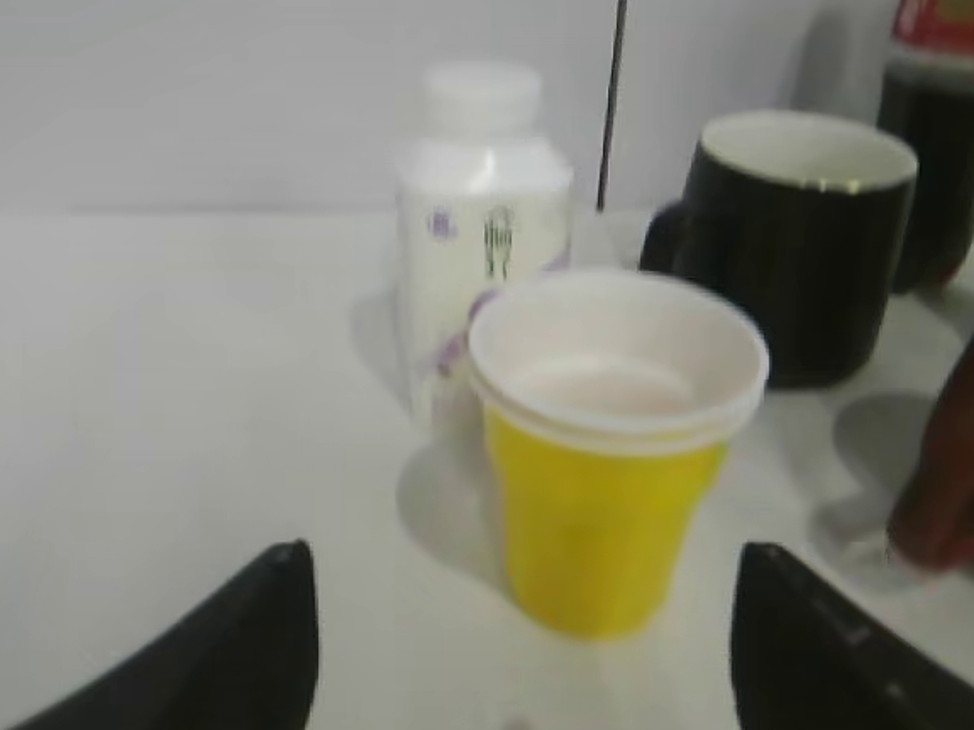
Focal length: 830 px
Any idea how wide the cup @ x=617, y=380 is? No need to be exact. -> 6 centimeters
Estimate how far from the lens the cup @ x=617, y=380 is. No need to be exact. -> 23 centimeters
how long is the cup @ x=617, y=380 actually, not in the image
No need to be exact. -> 9 centimeters
